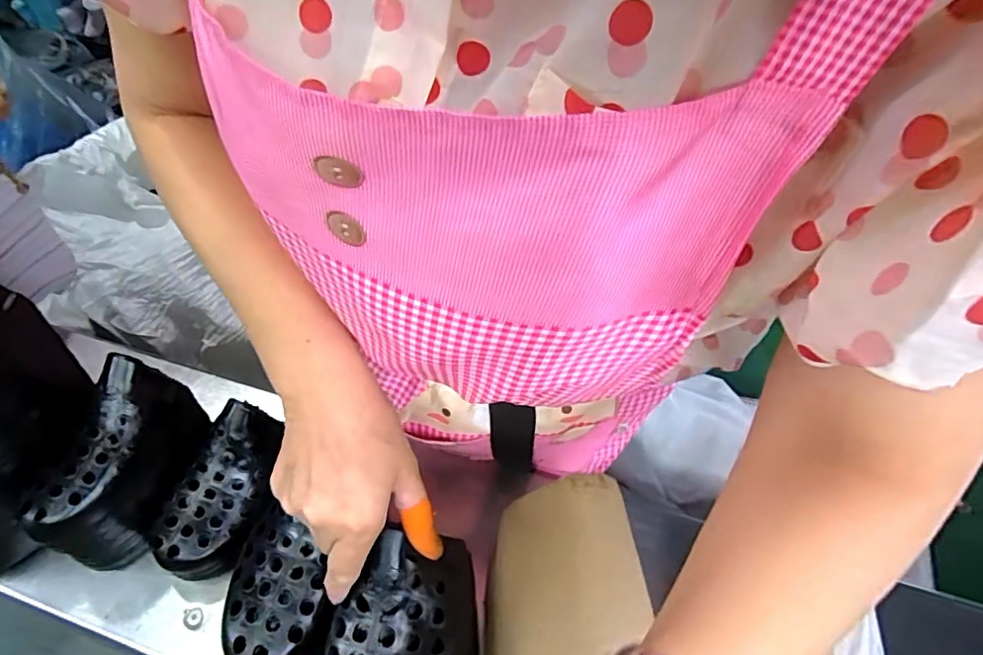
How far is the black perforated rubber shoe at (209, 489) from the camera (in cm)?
45.5
